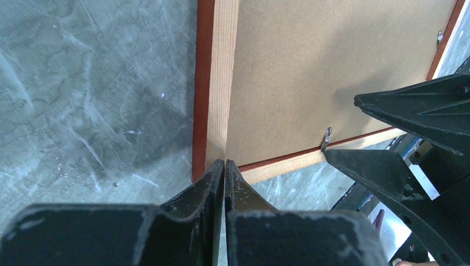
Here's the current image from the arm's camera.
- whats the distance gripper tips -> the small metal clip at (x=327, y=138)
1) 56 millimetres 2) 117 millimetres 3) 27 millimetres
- 2
